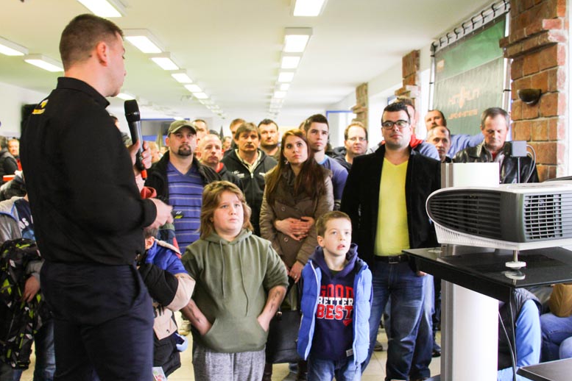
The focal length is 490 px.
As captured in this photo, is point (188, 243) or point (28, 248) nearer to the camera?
point (28, 248)

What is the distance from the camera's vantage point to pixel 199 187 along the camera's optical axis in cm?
296

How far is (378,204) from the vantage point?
2.34 metres

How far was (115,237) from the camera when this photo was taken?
1.32 meters

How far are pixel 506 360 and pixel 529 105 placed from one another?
1803 mm

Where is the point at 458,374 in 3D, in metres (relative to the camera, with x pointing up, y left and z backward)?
(-0.43, -0.40, -1.12)

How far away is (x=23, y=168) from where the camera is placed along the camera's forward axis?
1378 mm

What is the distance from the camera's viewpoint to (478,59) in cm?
438

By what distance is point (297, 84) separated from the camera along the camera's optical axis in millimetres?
9640

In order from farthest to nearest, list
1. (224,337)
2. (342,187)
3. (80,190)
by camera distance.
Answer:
(342,187)
(224,337)
(80,190)

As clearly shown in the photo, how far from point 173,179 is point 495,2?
3025mm

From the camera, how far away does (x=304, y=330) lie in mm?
2039

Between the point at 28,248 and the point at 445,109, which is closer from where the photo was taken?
the point at 28,248

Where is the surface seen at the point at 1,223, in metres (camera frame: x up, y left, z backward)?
(-0.15, 1.30, -2.21)

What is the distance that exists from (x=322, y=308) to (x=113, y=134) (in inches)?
46.2

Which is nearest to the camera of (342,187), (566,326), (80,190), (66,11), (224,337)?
(80,190)

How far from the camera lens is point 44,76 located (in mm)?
8808

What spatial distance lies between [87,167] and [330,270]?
1.20 m

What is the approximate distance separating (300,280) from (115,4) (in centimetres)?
320

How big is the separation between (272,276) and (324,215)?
362mm

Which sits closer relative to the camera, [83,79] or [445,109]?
[83,79]

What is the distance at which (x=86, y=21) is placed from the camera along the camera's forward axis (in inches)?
55.4

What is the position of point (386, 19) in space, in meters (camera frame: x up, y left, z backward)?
(1.73, -1.02, -4.91)
